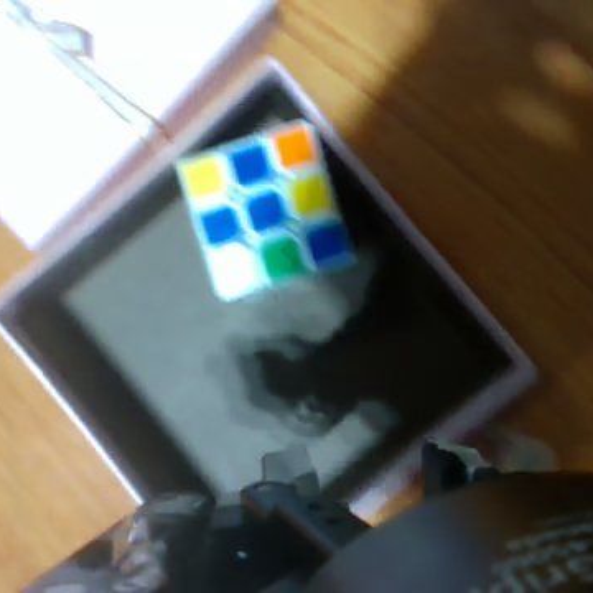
the puzzle cube at [254, 182] width across	5 cm
